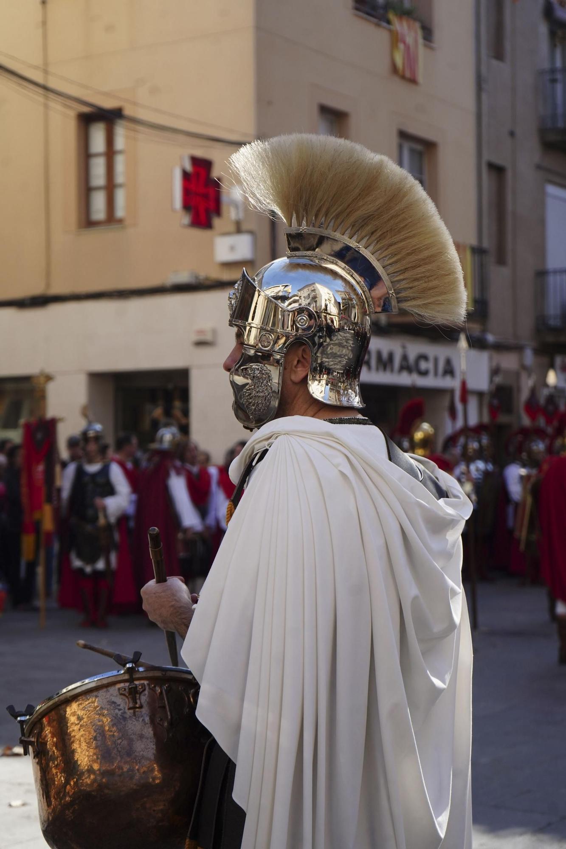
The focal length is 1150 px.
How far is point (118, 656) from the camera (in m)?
2.818
